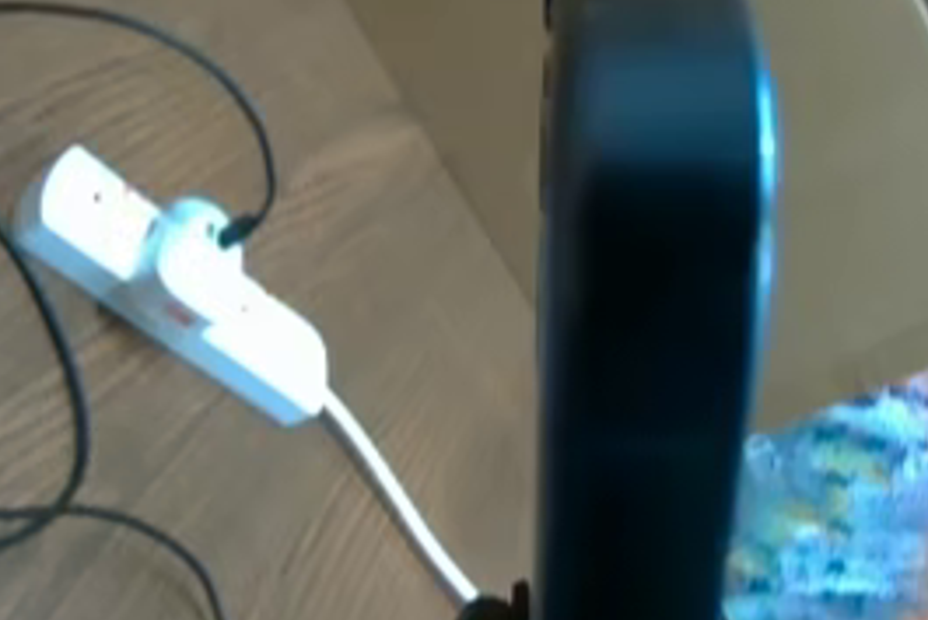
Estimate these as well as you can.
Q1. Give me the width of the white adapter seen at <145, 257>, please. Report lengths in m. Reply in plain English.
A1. The real width of the white adapter seen at <145, 257> is roughly 0.069 m.

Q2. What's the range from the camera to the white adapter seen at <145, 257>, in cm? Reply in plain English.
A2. Seen from the camera, the white adapter seen at <145, 257> lies at a depth of 58.0 cm.

